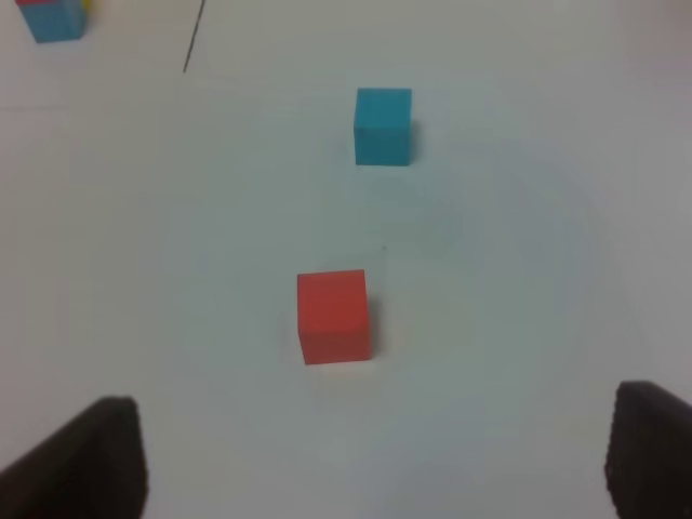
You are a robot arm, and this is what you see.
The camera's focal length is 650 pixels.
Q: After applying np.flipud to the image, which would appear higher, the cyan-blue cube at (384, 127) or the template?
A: the cyan-blue cube
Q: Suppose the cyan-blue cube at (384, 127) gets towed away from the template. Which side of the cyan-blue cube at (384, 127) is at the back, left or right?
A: left
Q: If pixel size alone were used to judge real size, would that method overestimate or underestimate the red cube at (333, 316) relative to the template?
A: overestimate
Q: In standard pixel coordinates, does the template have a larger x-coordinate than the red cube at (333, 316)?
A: no
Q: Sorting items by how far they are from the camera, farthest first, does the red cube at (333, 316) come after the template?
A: yes
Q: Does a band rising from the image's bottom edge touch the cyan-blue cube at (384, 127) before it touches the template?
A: yes
